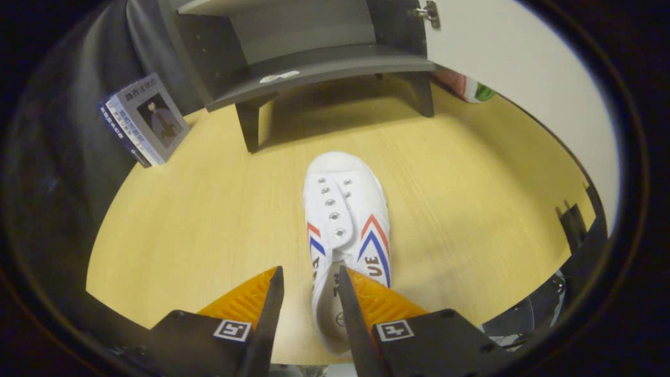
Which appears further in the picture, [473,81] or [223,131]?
[223,131]

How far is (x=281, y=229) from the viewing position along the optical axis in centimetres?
25.9

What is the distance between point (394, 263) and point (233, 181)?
284 mm

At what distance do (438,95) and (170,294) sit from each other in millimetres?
693

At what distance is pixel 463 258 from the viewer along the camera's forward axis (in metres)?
0.194

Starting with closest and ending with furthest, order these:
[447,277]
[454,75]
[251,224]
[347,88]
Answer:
[447,277] < [251,224] < [454,75] < [347,88]

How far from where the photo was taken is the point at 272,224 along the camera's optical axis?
0.265m

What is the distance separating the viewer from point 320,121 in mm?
394

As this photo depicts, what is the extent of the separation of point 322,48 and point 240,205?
1.466 ft

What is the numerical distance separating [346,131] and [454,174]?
0.201 metres

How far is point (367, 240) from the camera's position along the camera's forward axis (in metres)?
0.180

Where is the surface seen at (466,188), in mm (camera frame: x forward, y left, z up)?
(253, -184, 0)

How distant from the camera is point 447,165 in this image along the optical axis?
282 millimetres

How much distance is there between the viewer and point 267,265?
0.228m

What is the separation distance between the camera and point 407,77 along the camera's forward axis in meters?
0.305

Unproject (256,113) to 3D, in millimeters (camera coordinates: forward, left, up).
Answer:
(322, 132, 148)

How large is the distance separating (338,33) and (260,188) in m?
0.485

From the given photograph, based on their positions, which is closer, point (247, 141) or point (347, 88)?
point (247, 141)

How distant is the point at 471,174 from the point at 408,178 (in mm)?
104

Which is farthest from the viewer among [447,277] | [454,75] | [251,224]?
[454,75]

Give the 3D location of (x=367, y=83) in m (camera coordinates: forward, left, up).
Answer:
(0.491, -0.093, 0.319)

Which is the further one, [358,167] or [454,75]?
[454,75]

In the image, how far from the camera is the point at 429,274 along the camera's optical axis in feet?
0.629
